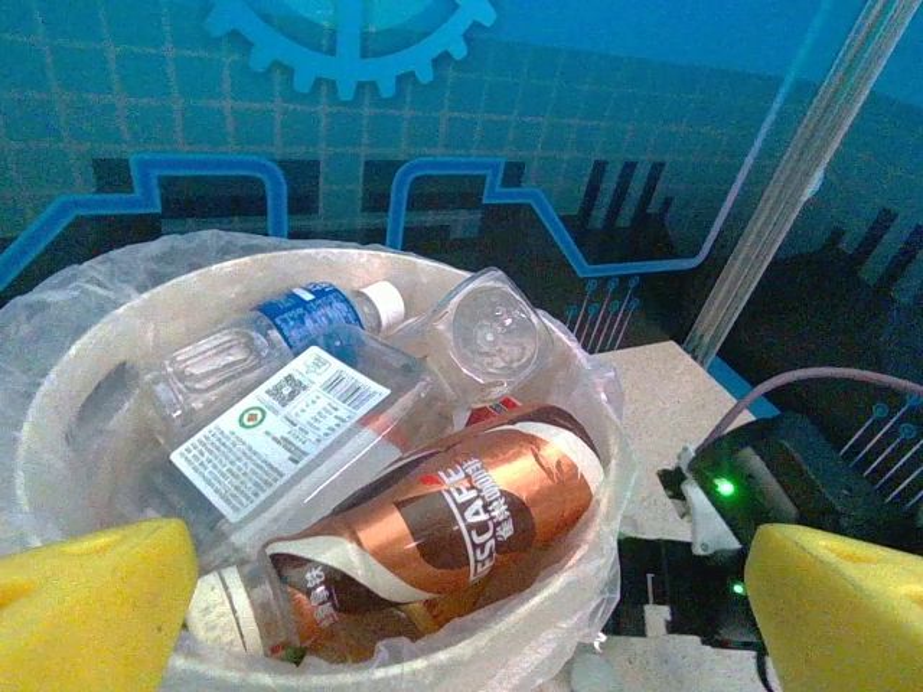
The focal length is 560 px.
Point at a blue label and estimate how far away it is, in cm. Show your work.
Position in the image: (312, 309)
Endpoints: (278, 329), (350, 299)
Apparent size = √((350 - 278)² + (329 - 299)²) = 78 px
Physical size ≈ 4.5 cm
Depth = focal length × physical size / apparent size = 560 × 4.5 / 78 = 32.3 cm
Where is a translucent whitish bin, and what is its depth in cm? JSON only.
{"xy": [78, 446], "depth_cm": 21.5}
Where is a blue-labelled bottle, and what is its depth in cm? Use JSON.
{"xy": [209, 374], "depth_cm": 27.7}
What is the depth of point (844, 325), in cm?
72.6
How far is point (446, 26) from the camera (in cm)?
47.0
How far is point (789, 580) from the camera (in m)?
0.082
